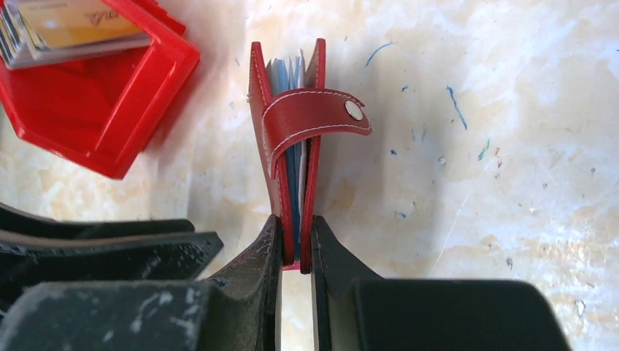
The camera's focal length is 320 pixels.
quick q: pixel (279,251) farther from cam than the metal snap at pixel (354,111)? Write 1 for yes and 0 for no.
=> 0
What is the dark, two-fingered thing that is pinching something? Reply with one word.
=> Gripper
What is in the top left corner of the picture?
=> A red container with cards inside
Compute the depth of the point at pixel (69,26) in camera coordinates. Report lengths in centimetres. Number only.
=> 23.0
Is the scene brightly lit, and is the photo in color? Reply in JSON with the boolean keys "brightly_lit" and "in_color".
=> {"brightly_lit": true, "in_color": true}
